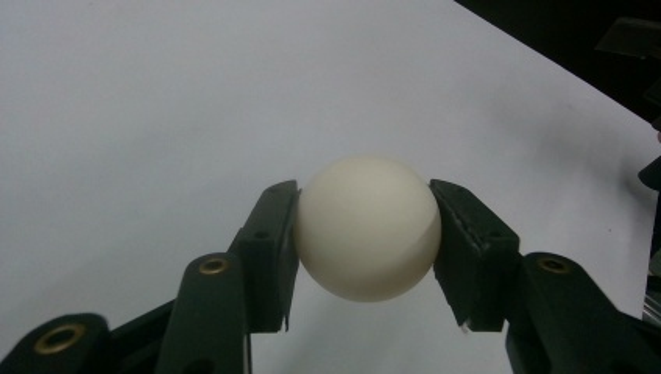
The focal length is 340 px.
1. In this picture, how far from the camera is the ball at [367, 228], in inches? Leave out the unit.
2.8
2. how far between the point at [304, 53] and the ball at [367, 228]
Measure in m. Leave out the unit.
0.270
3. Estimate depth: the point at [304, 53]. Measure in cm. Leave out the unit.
30.5
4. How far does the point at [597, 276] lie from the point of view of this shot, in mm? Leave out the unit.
249
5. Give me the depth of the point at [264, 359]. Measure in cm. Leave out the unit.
15.8
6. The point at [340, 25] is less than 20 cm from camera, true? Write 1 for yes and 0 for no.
0
